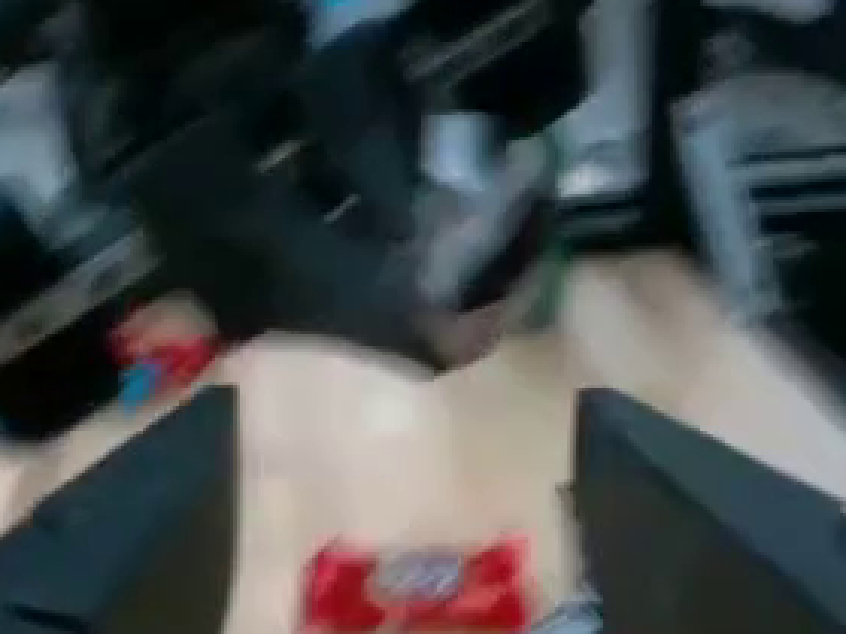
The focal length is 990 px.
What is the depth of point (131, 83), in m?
0.233
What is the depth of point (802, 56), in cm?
330.5
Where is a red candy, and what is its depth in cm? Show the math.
Position in the image: (423, 586)
Opposite edges: (304, 590), (525, 586)
Span in the image = sqrt((525 - 304)^2 + (590 - 586)^2) = 221 px
Actual span: about 8.5 cm
Depth = focal length * actual span / span in the image = 990 * 8.5 / 221 = 38.1 cm
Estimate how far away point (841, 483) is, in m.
0.436
